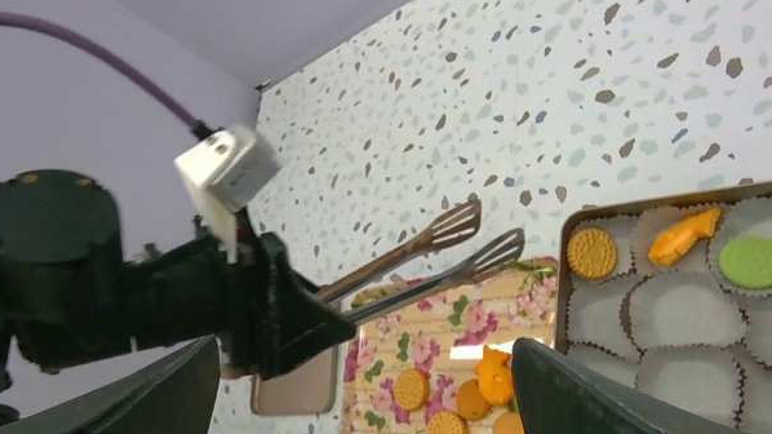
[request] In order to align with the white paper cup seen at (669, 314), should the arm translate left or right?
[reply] Right.
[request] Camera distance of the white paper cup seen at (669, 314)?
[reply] Approx. 415 mm.
